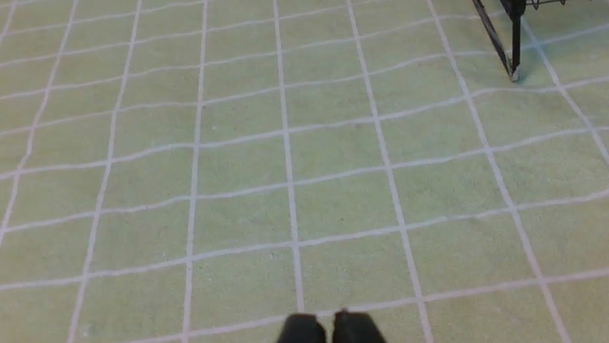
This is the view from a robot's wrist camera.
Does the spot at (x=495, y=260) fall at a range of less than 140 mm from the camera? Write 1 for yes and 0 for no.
0
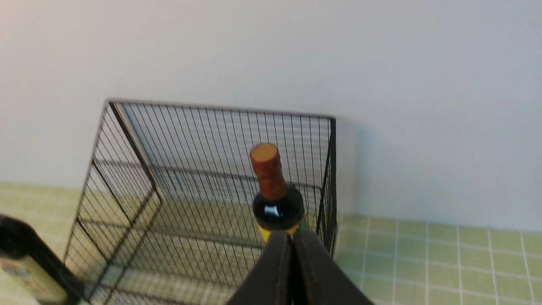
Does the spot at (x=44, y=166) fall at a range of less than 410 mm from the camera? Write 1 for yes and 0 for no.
0
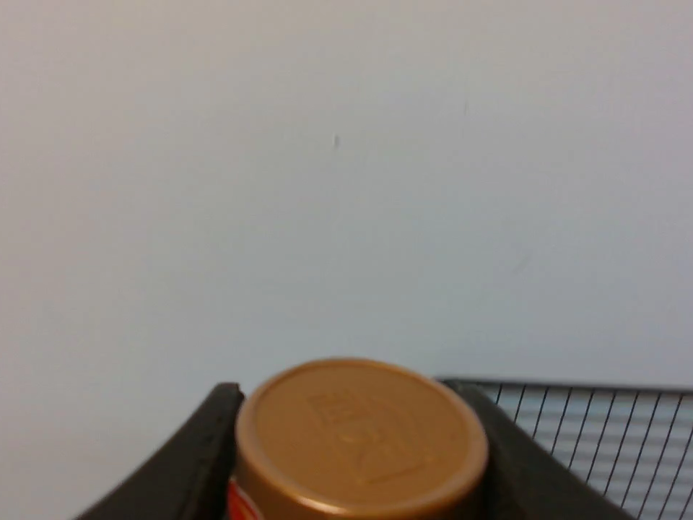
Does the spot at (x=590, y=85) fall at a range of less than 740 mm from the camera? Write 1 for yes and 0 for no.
1
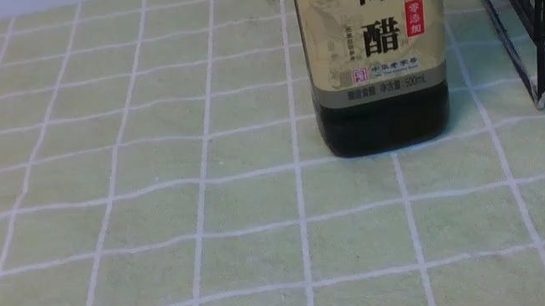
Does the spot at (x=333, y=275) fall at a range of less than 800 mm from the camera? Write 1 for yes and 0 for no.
1
